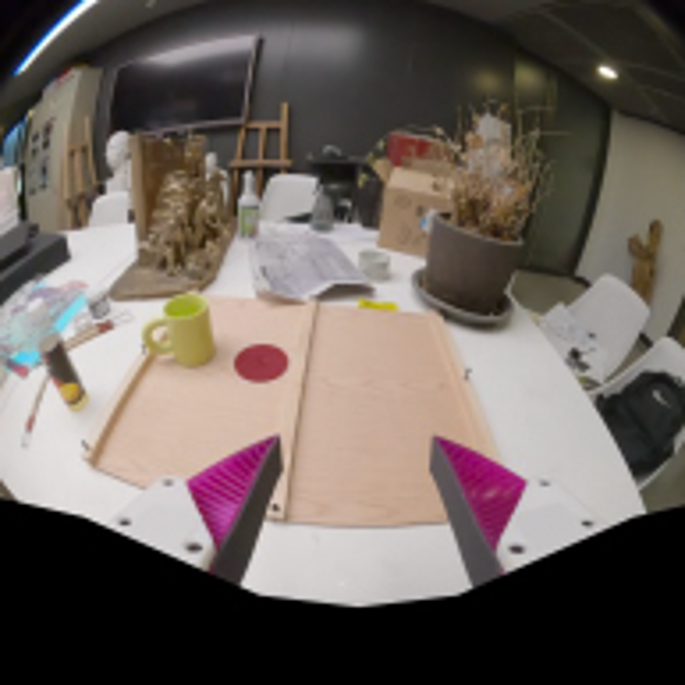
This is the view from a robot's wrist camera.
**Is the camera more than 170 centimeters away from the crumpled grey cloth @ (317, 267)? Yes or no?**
No

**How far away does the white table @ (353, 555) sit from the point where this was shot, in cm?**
27.4 centimeters

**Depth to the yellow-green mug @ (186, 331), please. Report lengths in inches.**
16.9 inches

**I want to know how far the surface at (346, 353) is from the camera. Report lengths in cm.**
54.5 centimeters

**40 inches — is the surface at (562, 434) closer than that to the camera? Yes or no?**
Yes

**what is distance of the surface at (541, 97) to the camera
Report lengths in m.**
1.849 meters

